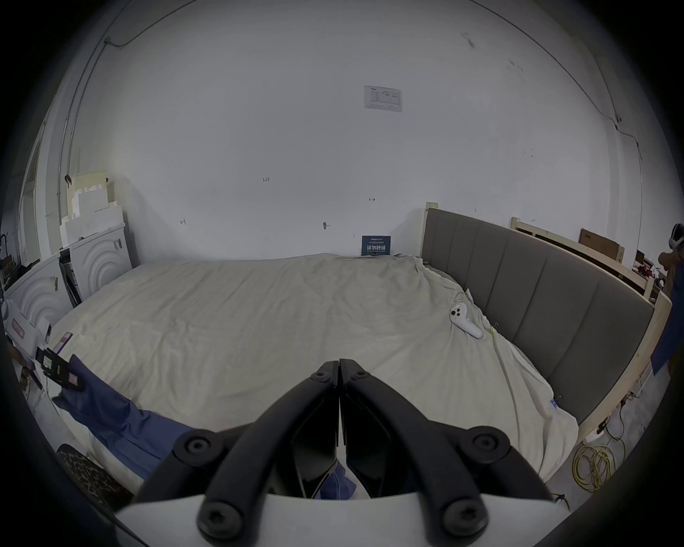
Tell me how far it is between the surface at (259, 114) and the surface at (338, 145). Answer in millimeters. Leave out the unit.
510

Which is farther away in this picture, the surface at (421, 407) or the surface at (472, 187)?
surface at (472, 187)

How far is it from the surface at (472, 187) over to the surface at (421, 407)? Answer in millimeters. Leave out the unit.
1338

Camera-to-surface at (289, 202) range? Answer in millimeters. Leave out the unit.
1089

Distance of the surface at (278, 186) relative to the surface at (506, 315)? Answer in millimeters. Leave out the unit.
1199

